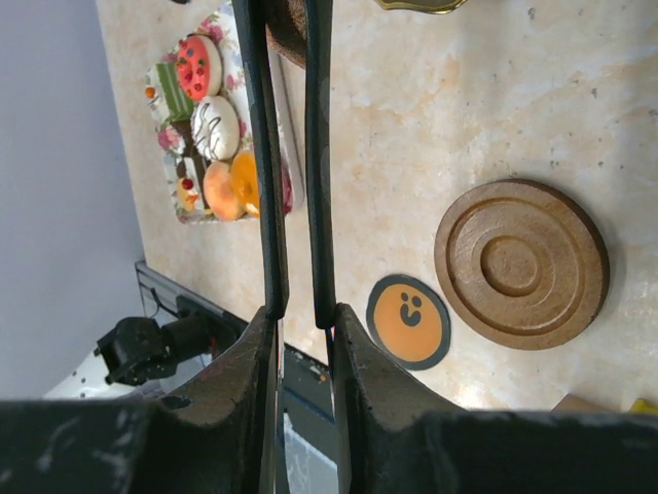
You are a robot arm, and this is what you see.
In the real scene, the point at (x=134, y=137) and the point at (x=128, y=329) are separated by 34 centimetres, point to point.
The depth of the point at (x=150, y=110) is 66 centimetres.
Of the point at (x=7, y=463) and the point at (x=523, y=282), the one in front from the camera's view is the point at (x=7, y=463).
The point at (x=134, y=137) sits 74 centimetres from the camera.
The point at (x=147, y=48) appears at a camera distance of 62 centimetres.
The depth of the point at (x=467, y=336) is 33 centimetres.
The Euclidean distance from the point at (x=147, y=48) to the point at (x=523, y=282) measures 59 centimetres.
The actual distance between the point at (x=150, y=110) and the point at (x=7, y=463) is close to 71 centimetres.
